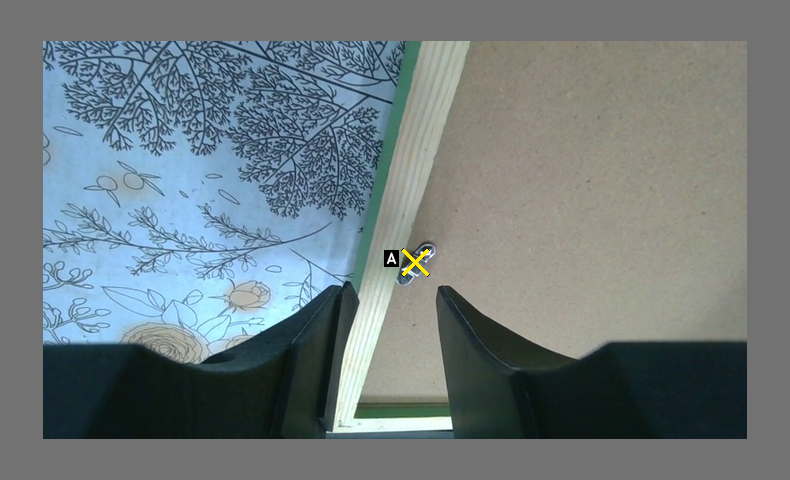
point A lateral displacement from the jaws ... Right by 1.1 cm.
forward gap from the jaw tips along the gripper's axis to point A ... 1.8 cm.
